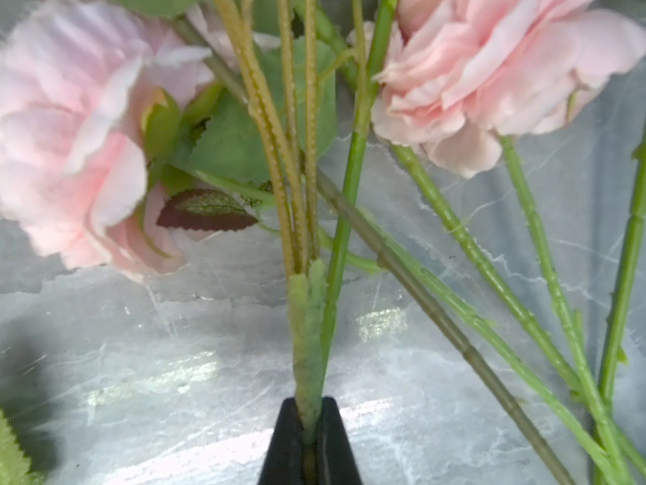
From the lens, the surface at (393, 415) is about 133 millimeters away.
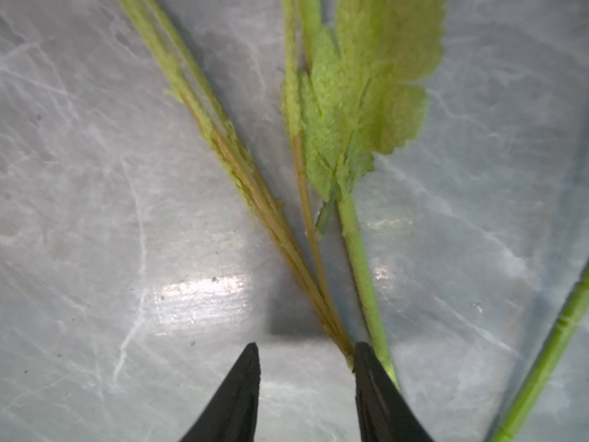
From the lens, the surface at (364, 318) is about 106 millimeters away.
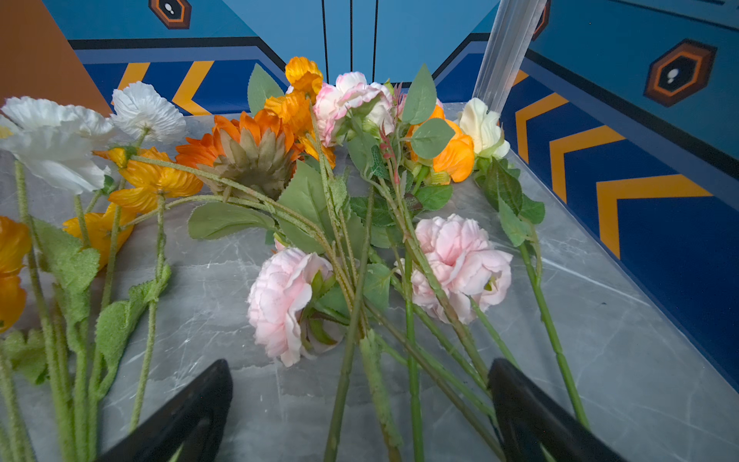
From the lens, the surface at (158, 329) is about 176 millimeters away.
